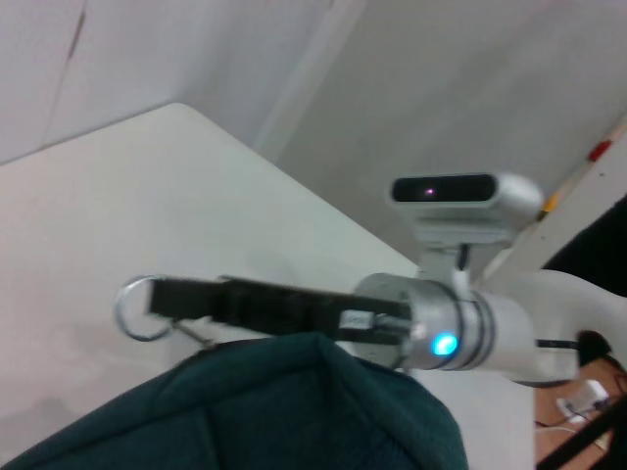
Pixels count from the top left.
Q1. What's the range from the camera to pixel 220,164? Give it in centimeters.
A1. 73.2 centimeters

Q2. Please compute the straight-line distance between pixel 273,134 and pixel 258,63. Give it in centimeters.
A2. 41.9 centimeters

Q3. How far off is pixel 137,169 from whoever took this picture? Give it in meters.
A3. 0.631 meters

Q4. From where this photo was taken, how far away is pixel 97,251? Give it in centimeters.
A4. 52.1 centimeters

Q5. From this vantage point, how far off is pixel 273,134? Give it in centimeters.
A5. 136.9 centimeters

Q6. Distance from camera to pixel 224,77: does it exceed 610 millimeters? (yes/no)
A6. Yes

